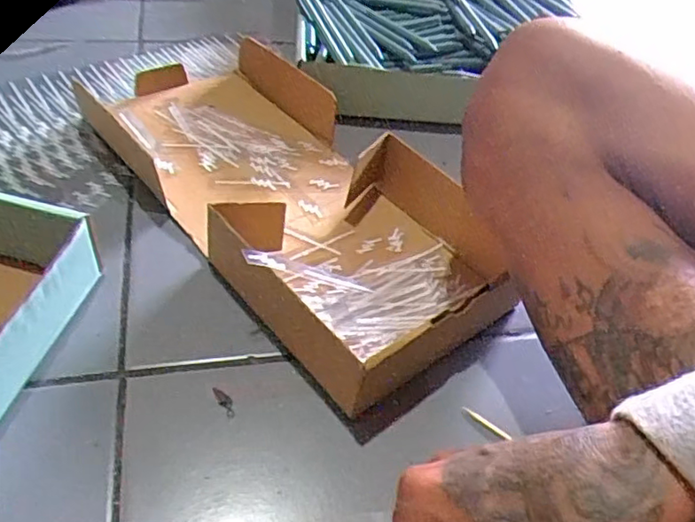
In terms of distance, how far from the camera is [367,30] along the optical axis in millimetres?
627

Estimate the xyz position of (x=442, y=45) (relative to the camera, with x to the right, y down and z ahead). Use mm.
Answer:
(95, -215, 629)

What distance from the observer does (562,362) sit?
32.1 cm

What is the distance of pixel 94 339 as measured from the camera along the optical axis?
1.265 ft

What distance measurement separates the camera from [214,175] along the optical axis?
49.3cm

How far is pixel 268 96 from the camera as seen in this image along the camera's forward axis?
0.557 meters

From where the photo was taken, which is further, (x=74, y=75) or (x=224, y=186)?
(x=74, y=75)

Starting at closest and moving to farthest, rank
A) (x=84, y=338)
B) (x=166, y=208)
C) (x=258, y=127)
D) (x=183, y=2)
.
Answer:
(x=84, y=338) → (x=166, y=208) → (x=258, y=127) → (x=183, y=2)

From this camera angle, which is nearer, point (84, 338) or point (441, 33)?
point (84, 338)

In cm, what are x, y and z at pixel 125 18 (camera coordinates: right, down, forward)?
(-22.6, -24.8, 64.2)

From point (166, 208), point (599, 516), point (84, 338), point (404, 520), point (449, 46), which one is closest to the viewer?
point (599, 516)

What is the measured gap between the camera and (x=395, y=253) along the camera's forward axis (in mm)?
459

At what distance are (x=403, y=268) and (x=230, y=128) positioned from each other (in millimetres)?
201

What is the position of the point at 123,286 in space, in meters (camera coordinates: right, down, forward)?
(-0.149, 0.017, 0.420)

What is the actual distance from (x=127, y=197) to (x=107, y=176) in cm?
3.5

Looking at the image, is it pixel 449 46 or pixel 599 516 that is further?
pixel 449 46

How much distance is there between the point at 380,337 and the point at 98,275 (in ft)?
0.615

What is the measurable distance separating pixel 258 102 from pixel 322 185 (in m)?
0.116

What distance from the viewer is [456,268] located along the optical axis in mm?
451

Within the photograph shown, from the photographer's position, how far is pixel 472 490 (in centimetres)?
21.5

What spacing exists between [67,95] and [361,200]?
0.909ft

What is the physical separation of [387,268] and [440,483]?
23.0 centimetres

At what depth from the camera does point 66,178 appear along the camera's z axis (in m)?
0.476
